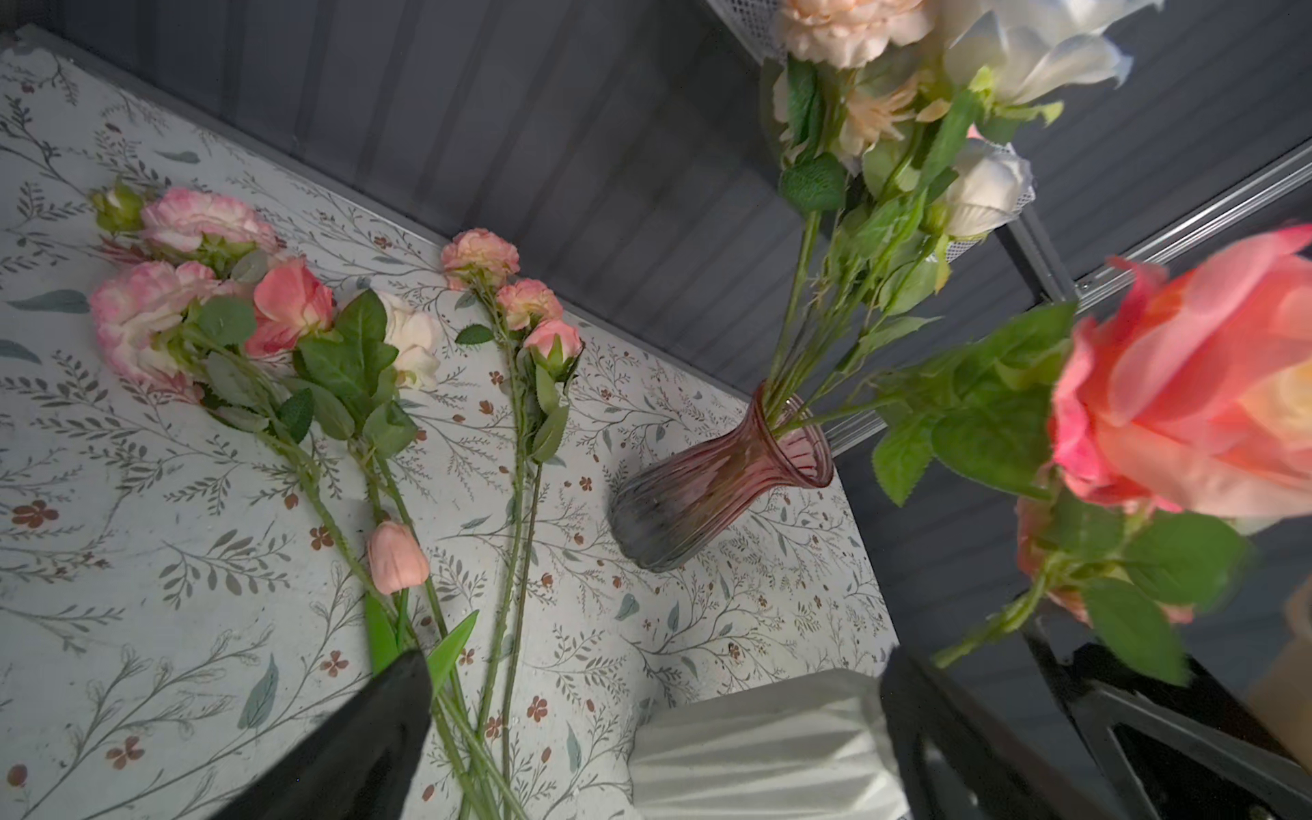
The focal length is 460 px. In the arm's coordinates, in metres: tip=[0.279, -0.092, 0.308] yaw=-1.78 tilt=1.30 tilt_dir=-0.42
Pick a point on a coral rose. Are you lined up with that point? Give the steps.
Coral rose: pixel (1182, 397)
Where the gripper would land if lowered straight down: (336, 812)
Gap right in the image ≈ 0.095 m
Gap up in the image ≈ 0.055 m
Image right, in the arm's axes = (cos(yaw), sin(yaw)) = (cos(-1.78), sin(-1.78)) = (-0.208, -0.978)
Image up, in the arm's axes = (-sin(yaw), cos(yaw)) = (0.978, -0.208)
Move = gap right × image right + gap up × image up = 0.095 × (-0.208, -0.978) + 0.055 × (0.978, -0.208) = (0.034, -0.104) m
Target = tip + move = (0.279, -0.092) + (0.034, -0.104) = (0.313, -0.196) m
Length of the move = √(0.034² + (-0.104)²) = 0.109 m
Lined up (within 0.02 m)? 0.109 ≥ 0.02, so no
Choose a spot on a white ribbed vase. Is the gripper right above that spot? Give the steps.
White ribbed vase: pixel (781, 749)
Where the gripper would land if lowered straight down: (336, 812)
Gap right in the image ≈ 0.207 m
Gap up in the image ≈ 0.027 m
Image right, in the arm's axes = (cos(yaw), sin(yaw)) = (cos(-1.78), sin(-1.78)) = (-0.208, -0.978)
Image up, in the arm's axes = (-sin(yaw), cos(yaw)) = (0.978, -0.208)
Move = gap right × image right + gap up × image up = 0.207 × (-0.208, -0.978) + 0.027 × (0.978, -0.208) = (-0.017, -0.208) m
Target = tip + move = (0.279, -0.092) + (-0.017, -0.208) = (0.262, -0.300) m
Length of the move = √((-0.017)² + (-0.208)²) = 0.209 m
Lined up (within 0.02 m)? 0.209 ≥ 0.02, so no
